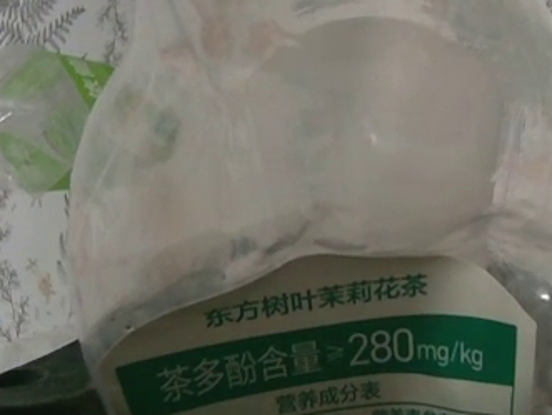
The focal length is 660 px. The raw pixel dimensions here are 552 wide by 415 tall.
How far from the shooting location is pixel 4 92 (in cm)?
28.6

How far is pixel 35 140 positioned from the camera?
0.296 m

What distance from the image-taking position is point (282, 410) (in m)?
0.070

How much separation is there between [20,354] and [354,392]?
448mm

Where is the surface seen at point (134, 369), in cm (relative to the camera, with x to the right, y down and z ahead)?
(-1.6, 1.9, 8.0)

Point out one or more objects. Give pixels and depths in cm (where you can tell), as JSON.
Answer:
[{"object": "squat green-tinted bottle", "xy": [10, 115], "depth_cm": 28.7}, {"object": "taller clear bottle", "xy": [334, 272]}]

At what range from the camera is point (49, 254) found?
1.494ft

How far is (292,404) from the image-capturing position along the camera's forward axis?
0.228ft

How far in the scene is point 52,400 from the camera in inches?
2.56

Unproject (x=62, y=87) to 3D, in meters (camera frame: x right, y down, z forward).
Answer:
(-0.096, -0.055, 0.307)

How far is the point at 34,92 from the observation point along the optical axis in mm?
295

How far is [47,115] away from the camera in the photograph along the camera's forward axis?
11.71 inches
